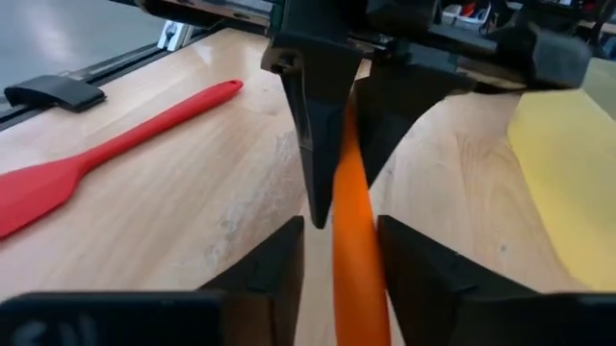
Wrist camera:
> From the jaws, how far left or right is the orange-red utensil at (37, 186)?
left by 136 mm
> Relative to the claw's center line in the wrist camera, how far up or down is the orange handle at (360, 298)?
down by 4 mm
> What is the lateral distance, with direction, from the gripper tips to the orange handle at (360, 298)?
right by 3 mm
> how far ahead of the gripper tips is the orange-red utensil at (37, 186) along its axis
around 35 mm
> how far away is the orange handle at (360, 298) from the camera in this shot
around 83 mm
